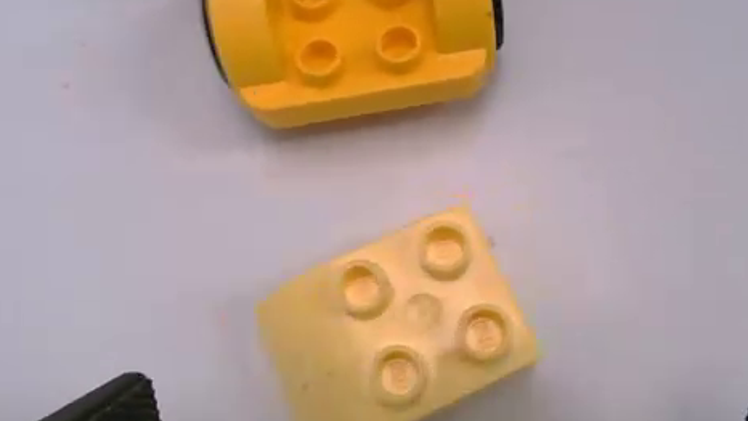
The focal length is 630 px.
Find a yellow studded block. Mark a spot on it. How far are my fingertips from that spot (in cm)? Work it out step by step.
Where the fingertips would meet: at (450, 405), depth ≈ 9.5 cm
Yellow studded block: at (398, 328), depth ≈ 11.2 cm
Ahead = object depth - fingertip depth = 11.2 - 9.5 = 1.7 cm
Right of the fingertips ≈ -0.9 cm
Down from the fingertips ≈ -0.8 cm
Total distance = √(ahead² + right² + down²) = √(1.7² + (-0.9)² + (-0.8)²) = 2.1 cm
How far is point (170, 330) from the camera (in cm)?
13.2
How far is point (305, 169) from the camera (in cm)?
14.3
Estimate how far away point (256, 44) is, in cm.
12.3
